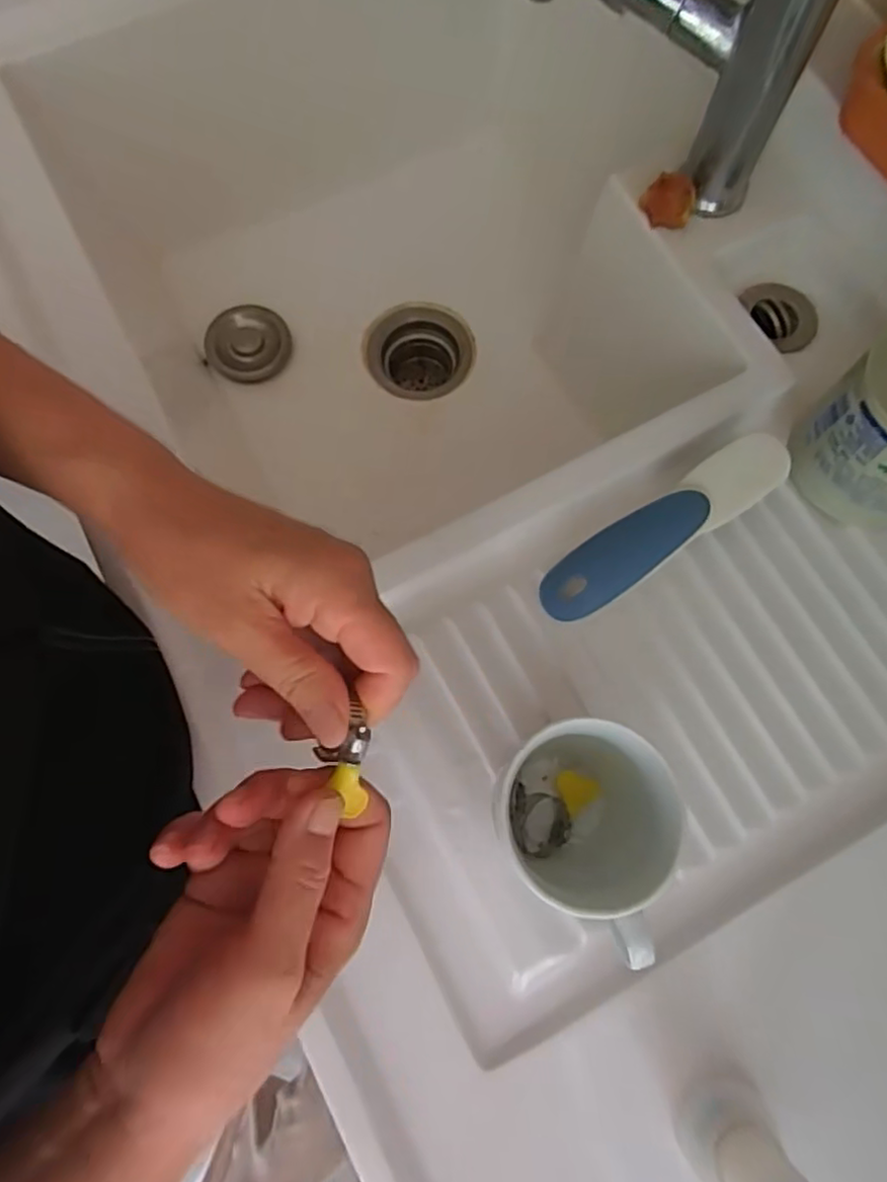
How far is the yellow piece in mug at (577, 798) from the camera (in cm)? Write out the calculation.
Edge pixels: (561, 771), (589, 807)
True span across the line of sight: about 2.5 cm
Apparent span = sqrt((589 - 561)^2 + (807 - 771)^2) = 46 px
Focal length: about 660 px
Distance = focal length * true span / apparent span = 660 * 2.5 / 46 = 35.9 cm
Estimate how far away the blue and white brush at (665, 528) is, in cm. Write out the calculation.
Edge pixels: (544, 610), (784, 445)
True span across the line of sight: about 17.6 cm
Apparent span = sqrt((784 - 544)^2 + (610 - 445)^2) = 291 px
Distance = focal length * true span / apparent span = 660 * 17.6 / 291 = 39.9 cm
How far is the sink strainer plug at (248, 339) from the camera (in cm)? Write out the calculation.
Edge pixels: (203, 344), (293, 344)
True span across the line of sight: about 9.1 cm
Apparent span = 293 - 203 = 90 px
Distance = focal length * true span / apparent span = 660 * 9.1 / 90 = 66.7 cm
